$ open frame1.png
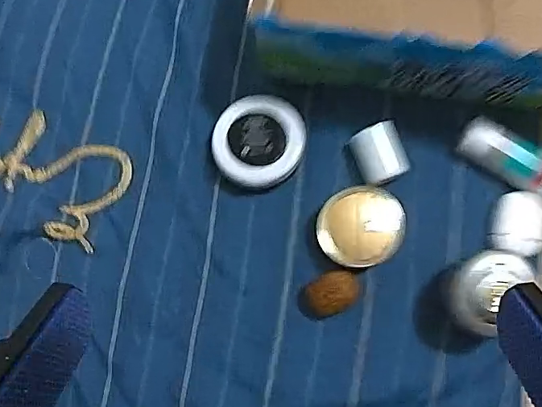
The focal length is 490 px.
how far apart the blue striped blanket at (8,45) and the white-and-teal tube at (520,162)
48.4 cm
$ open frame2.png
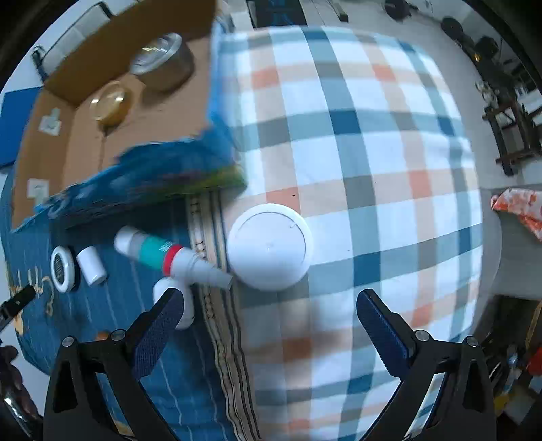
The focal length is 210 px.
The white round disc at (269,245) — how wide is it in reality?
7.8 cm
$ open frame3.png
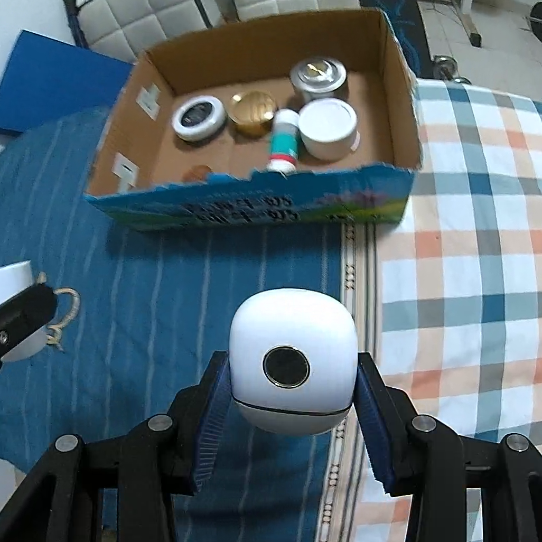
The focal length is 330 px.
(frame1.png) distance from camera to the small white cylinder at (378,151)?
37.3 cm
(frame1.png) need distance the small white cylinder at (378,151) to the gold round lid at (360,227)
6.0 cm
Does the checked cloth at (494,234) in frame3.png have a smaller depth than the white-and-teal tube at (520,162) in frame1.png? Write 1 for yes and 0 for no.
1
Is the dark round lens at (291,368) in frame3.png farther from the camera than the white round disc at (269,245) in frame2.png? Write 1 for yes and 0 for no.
0
